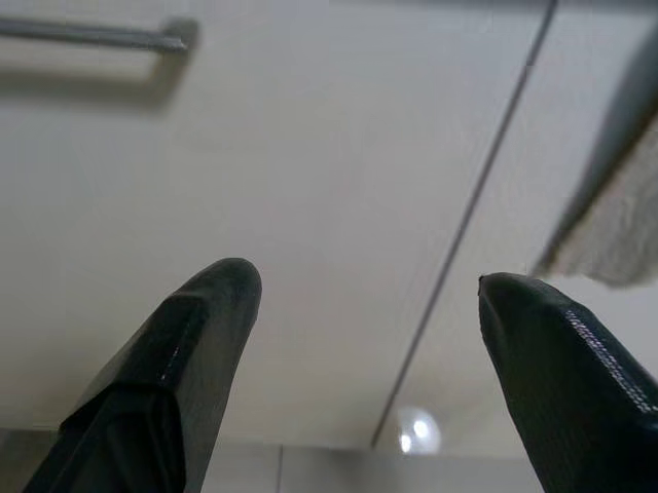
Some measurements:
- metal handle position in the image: [93, 36]
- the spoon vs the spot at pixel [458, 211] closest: Not visible.
